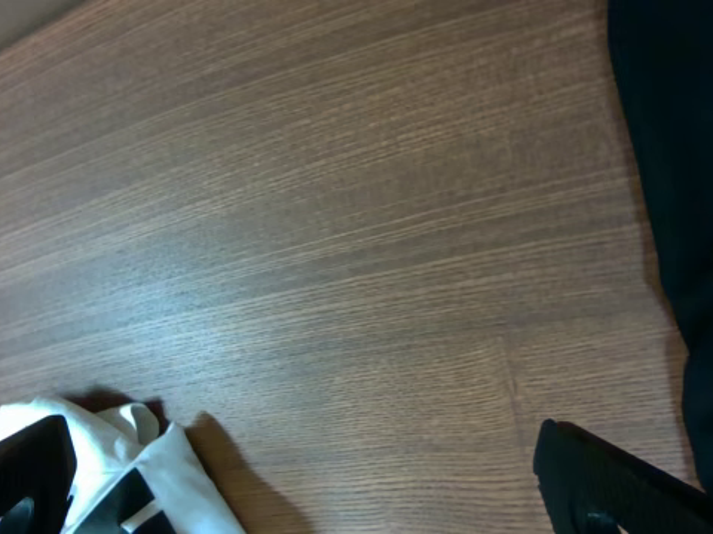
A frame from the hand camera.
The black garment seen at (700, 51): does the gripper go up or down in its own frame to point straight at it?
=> Up.
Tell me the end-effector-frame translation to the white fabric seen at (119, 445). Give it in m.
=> 0.12 m left; 0.15 m down; 0.15 m forward.
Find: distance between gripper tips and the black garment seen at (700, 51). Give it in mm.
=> 246 mm.
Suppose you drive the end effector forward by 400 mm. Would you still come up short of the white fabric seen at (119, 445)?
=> No.
